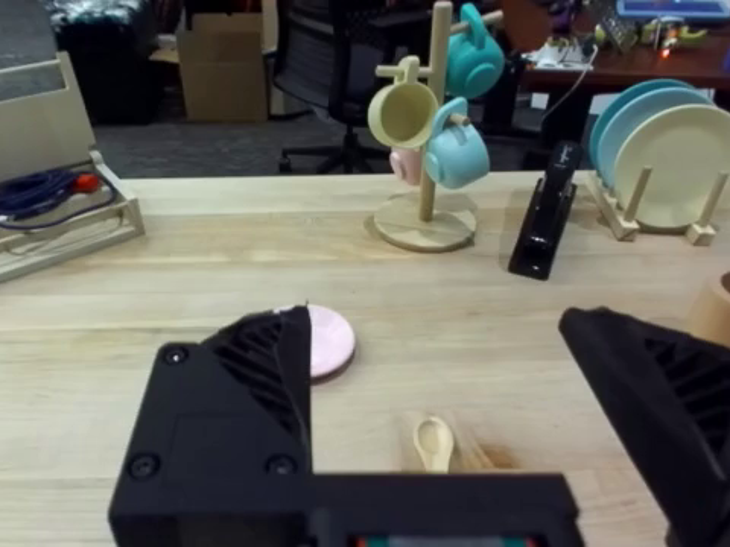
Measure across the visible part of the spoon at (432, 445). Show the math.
True size ≈ 2.4 cm
Edges: (415, 445), (453, 445)
Size in the image = 453 − 415 = 38 px
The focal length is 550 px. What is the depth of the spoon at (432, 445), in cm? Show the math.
Distance = focal length × true size / size in the image = 550 × 2.4 / 38 = 34.7 cm
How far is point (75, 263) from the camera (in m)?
0.514
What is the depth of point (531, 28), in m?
1.420
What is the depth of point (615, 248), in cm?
52.5
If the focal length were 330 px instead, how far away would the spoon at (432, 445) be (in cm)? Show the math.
Distance = focal length × true size / size in the image = 330 × 2.4 / 38 = 20.8 cm
